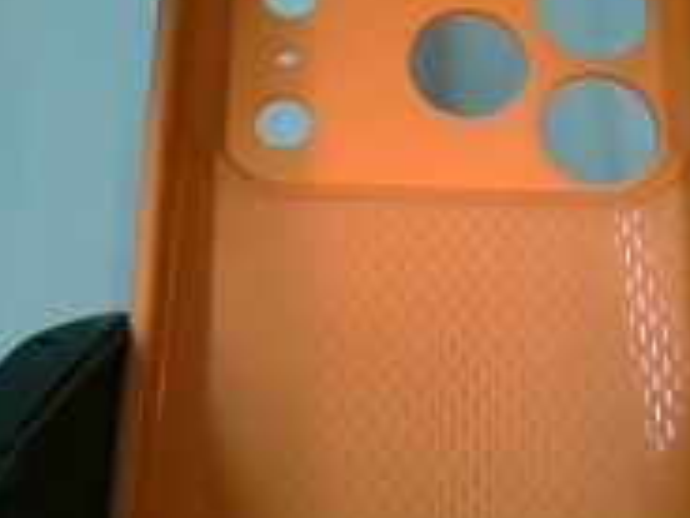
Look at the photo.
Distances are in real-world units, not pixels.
The direct distance between the spot at (350, 197) and the spot at (384, 125) works out to 10 millimeters.
Relative to the camera, the spot at (151, 39) sits at a depth of 200 millimeters.
The spot at (361, 264) is at a depth of 95 millimeters.
The spot at (324, 380) is at a depth of 91 millimeters.
From where the picture was taken, the spot at (350, 197) is about 97 millimeters away.
